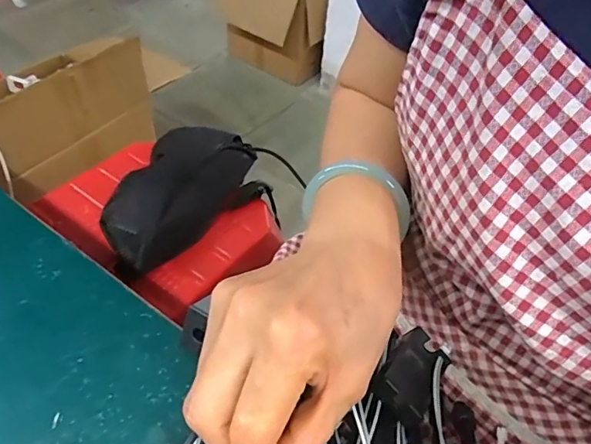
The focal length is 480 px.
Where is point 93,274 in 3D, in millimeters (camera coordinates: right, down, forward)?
(-134, 35, 319)

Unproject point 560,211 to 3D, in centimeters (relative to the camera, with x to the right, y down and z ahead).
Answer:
(11.1, -0.4, 20.2)

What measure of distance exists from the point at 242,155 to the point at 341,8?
0.97m

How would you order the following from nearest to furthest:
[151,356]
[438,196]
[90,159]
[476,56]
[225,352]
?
[225,352], [476,56], [438,196], [151,356], [90,159]

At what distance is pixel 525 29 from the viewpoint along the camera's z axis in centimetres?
19.7

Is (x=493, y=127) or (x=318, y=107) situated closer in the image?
(x=493, y=127)

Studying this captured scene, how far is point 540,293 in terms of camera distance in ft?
0.74

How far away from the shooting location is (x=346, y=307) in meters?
0.20

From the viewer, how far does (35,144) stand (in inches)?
34.36

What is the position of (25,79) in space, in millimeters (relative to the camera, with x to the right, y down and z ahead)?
(-613, -323, 1086)

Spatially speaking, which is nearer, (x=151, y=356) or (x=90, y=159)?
(x=151, y=356)

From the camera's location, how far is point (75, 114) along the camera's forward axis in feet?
2.97

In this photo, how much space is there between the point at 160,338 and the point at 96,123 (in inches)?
31.05

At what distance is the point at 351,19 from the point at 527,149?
144.0 cm

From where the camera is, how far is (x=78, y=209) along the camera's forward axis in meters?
0.66

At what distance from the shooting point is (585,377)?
23.5cm

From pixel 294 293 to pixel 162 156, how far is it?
1.556ft

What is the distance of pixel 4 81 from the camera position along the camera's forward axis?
42.38 inches

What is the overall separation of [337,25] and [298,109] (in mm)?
304

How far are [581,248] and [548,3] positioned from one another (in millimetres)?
99

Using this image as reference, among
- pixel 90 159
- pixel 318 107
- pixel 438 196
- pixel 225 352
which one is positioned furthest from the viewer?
pixel 318 107

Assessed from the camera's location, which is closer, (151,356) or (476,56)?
(476,56)

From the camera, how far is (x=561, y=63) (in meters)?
0.19
